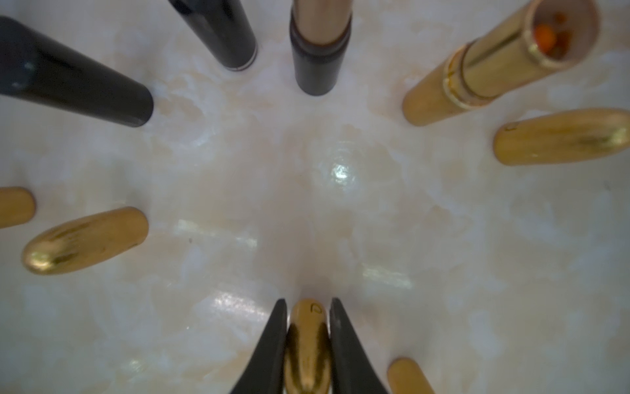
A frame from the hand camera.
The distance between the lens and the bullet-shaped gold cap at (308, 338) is three inches.
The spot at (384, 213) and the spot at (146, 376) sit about six inches from each other.
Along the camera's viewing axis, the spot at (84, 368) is four inches out.
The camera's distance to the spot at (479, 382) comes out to four inches.
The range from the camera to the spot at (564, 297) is four inches.
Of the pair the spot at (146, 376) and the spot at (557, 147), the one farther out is the spot at (146, 376).
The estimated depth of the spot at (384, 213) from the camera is four inches.
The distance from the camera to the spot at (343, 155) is four inches.
